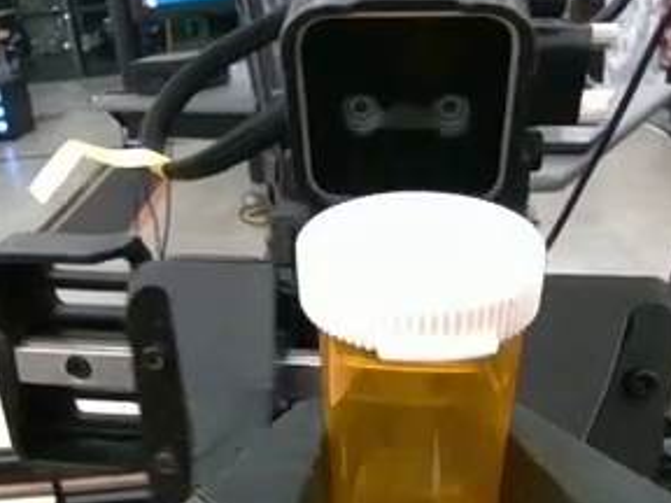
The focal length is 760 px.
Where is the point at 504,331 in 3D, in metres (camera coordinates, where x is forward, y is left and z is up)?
(0.073, -0.016, -0.008)

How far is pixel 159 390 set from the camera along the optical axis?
0.14 m

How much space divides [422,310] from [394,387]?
0.01 metres

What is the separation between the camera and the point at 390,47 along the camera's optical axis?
149mm

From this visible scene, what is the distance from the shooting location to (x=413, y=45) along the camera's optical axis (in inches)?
5.84

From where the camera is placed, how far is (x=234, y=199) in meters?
3.90

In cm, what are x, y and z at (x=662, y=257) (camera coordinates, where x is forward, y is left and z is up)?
(287.4, -124.5, -2.6)

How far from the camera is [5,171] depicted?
16.224 feet

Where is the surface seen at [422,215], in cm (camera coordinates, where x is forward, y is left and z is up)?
(8.3, -1.0, 0.4)

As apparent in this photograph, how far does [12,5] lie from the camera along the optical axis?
5439 millimetres

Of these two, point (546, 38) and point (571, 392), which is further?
point (546, 38)

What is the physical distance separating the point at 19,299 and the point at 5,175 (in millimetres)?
5112

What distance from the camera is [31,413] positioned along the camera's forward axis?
17.5 cm

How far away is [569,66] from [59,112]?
19.556ft

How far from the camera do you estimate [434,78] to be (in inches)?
6.01

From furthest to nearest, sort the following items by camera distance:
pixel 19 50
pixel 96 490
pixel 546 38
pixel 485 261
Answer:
1. pixel 19 50
2. pixel 96 490
3. pixel 546 38
4. pixel 485 261

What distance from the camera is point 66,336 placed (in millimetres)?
170

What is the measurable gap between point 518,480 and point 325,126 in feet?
0.30

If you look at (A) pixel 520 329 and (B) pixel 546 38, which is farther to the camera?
(B) pixel 546 38

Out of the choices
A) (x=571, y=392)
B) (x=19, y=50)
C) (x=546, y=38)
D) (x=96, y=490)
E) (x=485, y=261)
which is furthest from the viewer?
(x=19, y=50)
